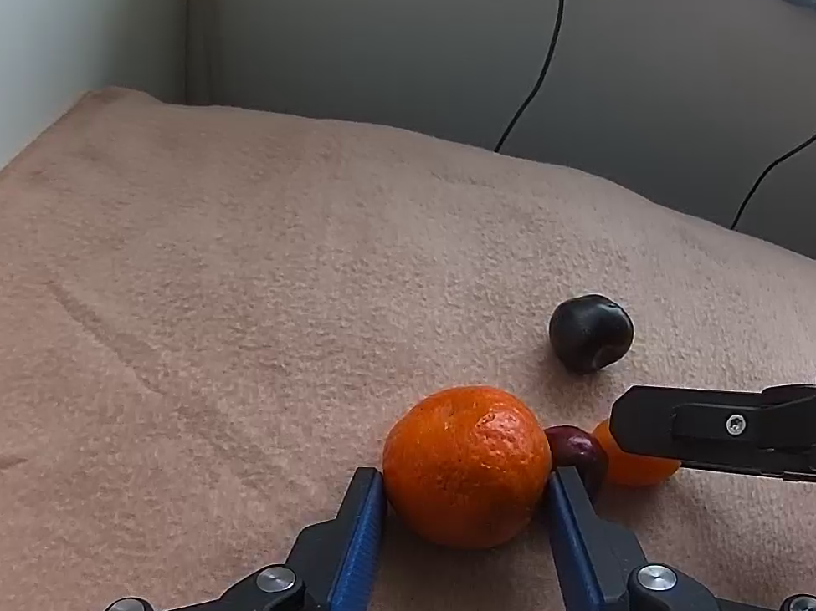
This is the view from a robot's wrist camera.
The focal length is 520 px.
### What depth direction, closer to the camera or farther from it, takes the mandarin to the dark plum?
Farther.

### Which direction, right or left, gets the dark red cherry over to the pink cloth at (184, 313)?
Left.

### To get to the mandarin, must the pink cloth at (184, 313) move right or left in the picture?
Right.

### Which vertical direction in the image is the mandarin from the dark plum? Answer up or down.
Down.

